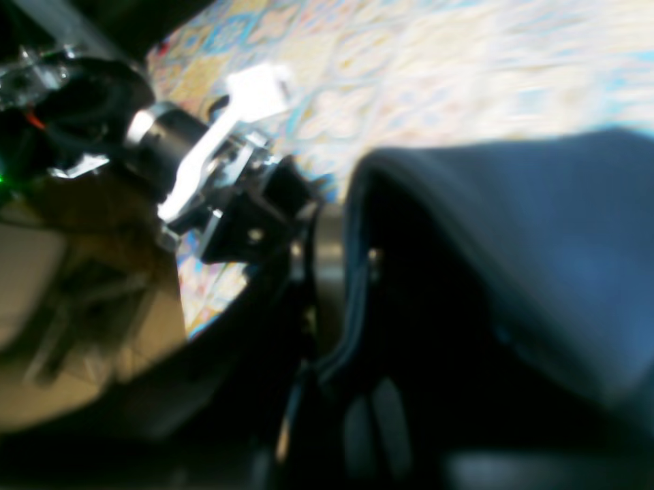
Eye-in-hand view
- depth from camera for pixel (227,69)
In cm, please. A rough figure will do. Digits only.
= 48
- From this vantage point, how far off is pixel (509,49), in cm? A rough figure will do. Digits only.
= 30
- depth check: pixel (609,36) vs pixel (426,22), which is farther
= pixel (426,22)
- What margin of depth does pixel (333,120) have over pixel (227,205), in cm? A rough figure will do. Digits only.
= 13
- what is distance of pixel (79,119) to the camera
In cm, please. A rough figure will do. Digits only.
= 25
